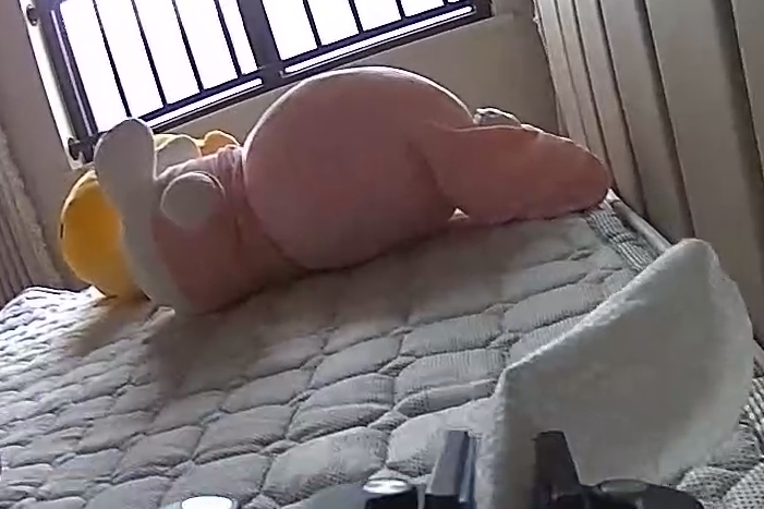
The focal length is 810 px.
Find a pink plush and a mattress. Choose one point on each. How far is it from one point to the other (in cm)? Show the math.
Pink plush: pixel (364, 161), depth ≈ 76.0 cm
Mattress: pixel (274, 392), depth ≈ 54.0 cm
Gap in the image plane ≈ 18.6 cm
Depth gap = 76.0 − 54.0 = 22.0 cm
Total distance = √(gap in the image plane² + depth gap²) = √(18.6² + 22.0²) = 28.8 cm
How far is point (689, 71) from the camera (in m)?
0.439
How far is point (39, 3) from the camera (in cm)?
217.7
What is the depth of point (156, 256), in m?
0.796
